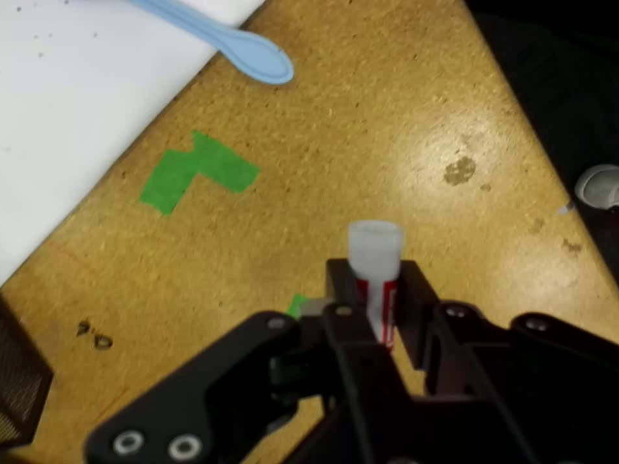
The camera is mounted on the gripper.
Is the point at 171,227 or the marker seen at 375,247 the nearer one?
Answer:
The marker seen at 375,247.
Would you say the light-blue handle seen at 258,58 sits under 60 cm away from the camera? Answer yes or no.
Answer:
Yes.
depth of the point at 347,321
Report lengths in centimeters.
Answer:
12.3 cm.
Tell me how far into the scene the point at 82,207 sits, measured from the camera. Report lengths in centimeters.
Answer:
27.6 cm.
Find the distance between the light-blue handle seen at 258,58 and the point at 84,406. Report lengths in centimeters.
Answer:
29.1 cm.
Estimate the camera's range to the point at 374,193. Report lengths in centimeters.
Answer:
30.0 cm.
